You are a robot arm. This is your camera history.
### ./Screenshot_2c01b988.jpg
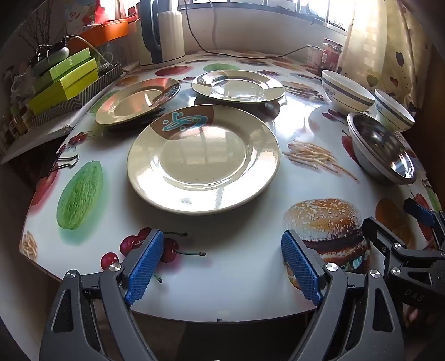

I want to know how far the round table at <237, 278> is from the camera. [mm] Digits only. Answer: 104
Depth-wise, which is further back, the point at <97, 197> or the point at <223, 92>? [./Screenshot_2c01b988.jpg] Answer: point at <223, 92>
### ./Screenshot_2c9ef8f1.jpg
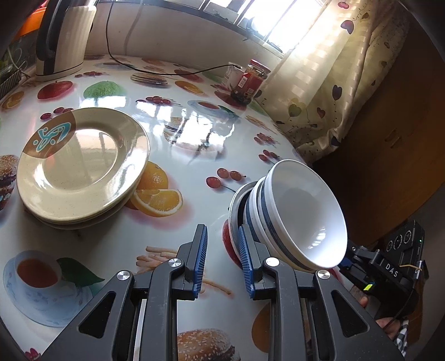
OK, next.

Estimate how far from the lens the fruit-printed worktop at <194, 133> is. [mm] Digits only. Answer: 263
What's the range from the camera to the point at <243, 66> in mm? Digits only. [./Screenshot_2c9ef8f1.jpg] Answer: 554
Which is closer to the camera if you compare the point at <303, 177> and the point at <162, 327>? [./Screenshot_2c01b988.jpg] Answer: point at <162, 327>
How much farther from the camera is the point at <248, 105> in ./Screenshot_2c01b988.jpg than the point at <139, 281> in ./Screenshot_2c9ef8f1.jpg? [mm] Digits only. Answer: 154
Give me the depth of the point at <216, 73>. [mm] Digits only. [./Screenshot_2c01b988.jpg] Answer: 268
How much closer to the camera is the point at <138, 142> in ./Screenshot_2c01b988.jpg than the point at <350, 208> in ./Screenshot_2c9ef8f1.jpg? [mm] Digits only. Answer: 638
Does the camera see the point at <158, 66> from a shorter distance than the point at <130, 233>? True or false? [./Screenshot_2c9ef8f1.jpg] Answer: false
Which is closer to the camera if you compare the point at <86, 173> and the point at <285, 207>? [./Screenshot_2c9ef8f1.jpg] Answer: point at <86, 173>
